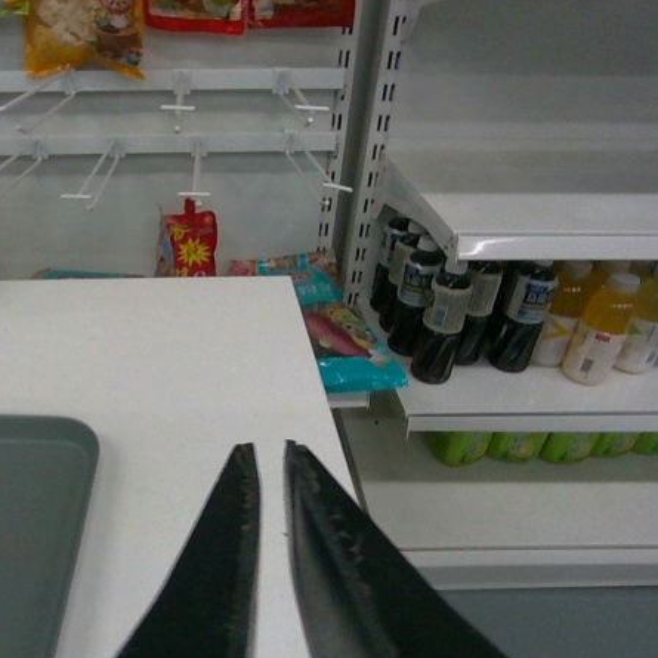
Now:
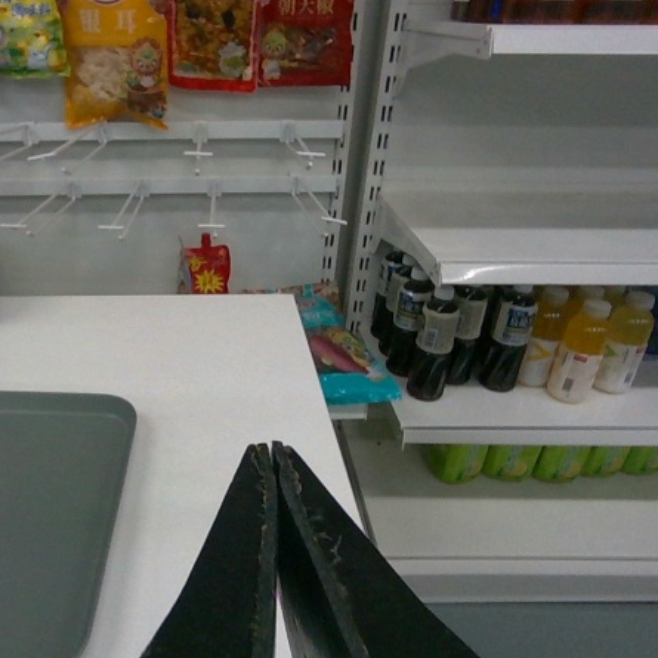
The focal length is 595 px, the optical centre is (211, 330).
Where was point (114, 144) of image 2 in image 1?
[83, 96]
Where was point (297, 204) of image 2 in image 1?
[292, 165]
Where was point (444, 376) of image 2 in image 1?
[452, 356]
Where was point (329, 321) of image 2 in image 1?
[326, 296]
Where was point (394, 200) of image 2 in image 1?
[401, 161]
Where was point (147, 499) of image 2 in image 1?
[110, 561]
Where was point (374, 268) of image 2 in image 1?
[376, 235]
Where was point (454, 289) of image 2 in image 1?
[469, 263]
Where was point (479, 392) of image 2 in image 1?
[489, 373]
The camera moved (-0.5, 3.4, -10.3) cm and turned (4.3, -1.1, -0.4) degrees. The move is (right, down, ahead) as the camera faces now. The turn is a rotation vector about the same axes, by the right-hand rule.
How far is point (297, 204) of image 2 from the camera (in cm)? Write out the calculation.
Same point in image 1: (292, 165)
Lens distortion: small
Corrected for the turn = (292, 165) rotated by (-4.3, 1.1, 0.4) degrees = (303, 212)
Parallax in y = 212 - 204 = 8 px, too small to triangulate
Estimated depth ≈ 111.1 cm
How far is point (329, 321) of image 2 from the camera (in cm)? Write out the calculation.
Same point in image 1: (326, 296)
Lens distortion: small
Corrected for the turn = (326, 296) rotated by (-4.3, 1.1, 0.4) degrees = (338, 341)
Parallax in y = 341 - 321 = 20 px
Pixels from centre = 341 - 330 = 11 px
Depth = (focal length × move down - pixels from centre × move ahead) / parallax = (595 × 3.4 - 11 × (-10.3)) / 20 = (2023 - (-113.3)) / 20 = 2136.3 / 20 = 106.8 cm
